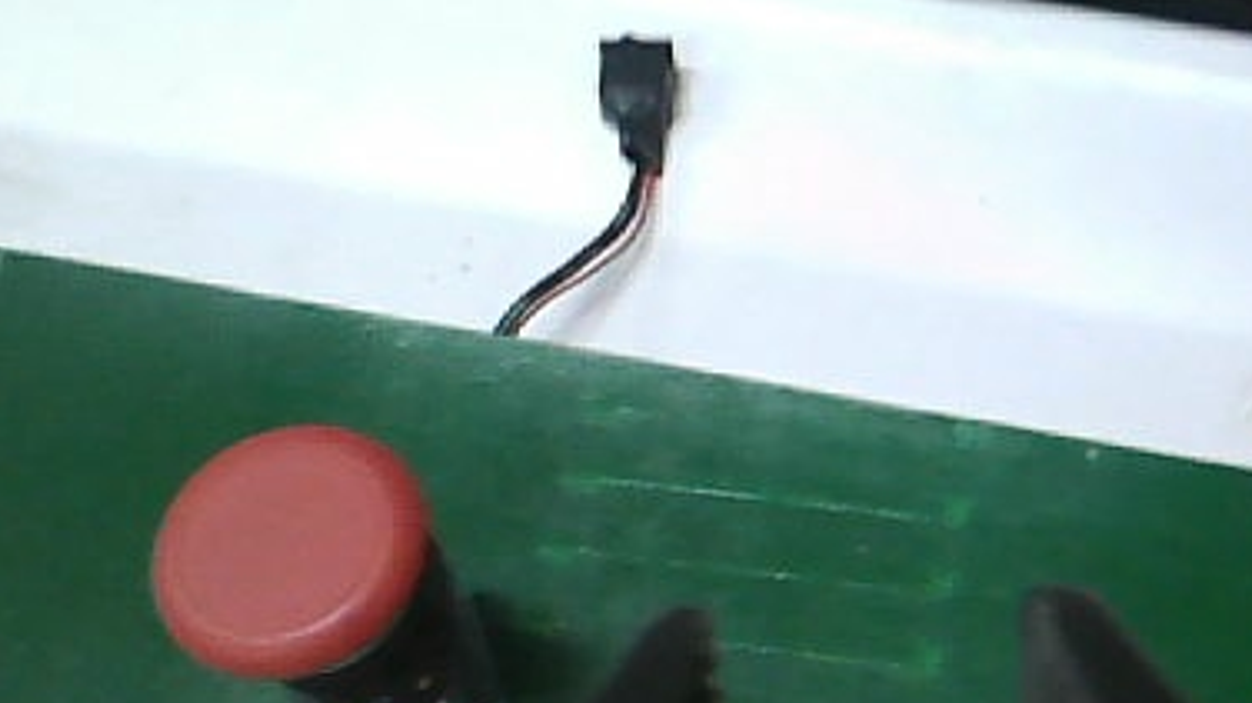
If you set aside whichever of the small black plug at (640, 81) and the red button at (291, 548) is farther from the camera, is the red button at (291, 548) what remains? yes
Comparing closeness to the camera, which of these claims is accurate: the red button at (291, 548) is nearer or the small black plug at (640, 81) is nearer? the red button is nearer
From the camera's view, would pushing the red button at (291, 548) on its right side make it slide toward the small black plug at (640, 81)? no
